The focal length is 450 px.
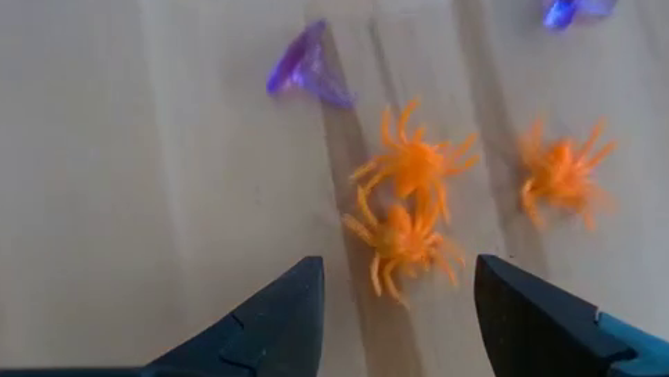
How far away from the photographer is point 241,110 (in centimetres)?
12.6

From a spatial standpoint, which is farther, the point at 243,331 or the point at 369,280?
the point at 369,280

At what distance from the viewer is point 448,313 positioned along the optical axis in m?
0.122

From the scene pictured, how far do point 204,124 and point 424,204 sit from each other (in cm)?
6.4

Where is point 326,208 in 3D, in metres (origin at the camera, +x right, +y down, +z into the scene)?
(-0.002, 0.006, 0.124)

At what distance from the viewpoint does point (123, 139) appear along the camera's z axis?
12.4cm

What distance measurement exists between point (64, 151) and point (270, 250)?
60 millimetres

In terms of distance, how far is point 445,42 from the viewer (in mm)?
130

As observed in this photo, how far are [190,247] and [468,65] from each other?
0.093 m

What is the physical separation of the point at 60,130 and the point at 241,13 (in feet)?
0.190

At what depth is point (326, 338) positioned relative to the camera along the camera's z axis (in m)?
0.120

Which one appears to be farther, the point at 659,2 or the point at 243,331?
the point at 659,2

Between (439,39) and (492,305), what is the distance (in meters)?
0.078

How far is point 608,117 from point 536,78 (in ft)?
0.081

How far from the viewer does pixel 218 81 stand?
0.126 meters

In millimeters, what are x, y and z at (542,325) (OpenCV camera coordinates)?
(34, 22, 71)

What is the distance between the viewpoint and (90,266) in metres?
0.120

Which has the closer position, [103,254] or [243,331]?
[243,331]

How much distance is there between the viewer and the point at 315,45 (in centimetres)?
12.8

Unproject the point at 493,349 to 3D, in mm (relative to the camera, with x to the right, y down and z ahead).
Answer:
(33, 34, 91)

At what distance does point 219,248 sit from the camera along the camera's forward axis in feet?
0.399
